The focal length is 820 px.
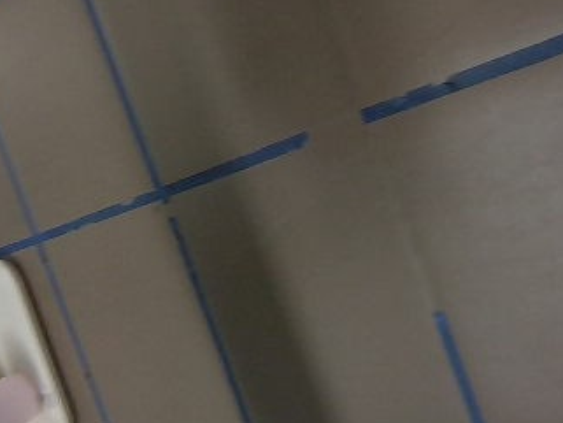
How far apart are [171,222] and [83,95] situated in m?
0.143

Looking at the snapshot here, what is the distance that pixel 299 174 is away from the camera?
584mm

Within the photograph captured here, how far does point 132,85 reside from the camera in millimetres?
682

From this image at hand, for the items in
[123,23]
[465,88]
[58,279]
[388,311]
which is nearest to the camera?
[465,88]

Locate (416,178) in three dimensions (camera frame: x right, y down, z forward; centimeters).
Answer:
(8.6, -2.1, 51.5)

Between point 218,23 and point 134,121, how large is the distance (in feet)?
0.484

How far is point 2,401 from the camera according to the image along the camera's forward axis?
0.955m

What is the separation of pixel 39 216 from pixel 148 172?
0.211 metres

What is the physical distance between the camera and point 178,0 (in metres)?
0.609

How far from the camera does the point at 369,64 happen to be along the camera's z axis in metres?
0.511

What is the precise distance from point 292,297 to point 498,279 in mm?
184

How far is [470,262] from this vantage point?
0.510 m

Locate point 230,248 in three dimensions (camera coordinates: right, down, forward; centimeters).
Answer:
(-4.1, 2.9, 66.4)

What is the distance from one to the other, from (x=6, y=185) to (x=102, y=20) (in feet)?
0.939

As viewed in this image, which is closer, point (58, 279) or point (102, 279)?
point (102, 279)

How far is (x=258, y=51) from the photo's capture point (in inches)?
22.49

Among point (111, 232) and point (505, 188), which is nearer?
point (505, 188)

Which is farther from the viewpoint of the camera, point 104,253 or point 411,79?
point 104,253

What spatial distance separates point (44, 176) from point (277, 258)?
315mm

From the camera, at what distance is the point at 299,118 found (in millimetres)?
566

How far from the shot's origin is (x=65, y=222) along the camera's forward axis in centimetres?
83.0

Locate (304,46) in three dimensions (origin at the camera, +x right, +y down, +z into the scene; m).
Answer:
(0.015, -0.111, 0.542)

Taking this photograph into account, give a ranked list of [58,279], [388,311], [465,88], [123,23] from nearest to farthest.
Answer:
[465,88], [388,311], [123,23], [58,279]
